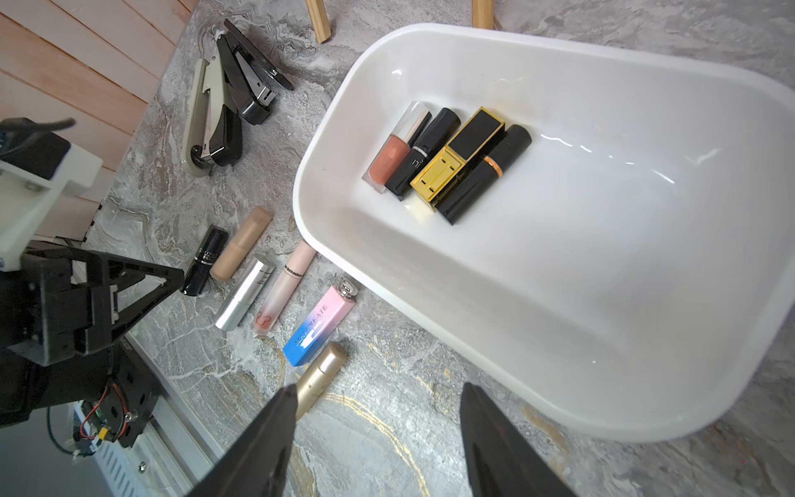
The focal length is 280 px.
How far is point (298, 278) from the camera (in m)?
0.259
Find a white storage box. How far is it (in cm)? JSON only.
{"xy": [559, 301], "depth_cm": 18.0}
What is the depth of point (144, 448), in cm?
30.3
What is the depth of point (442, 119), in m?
0.218
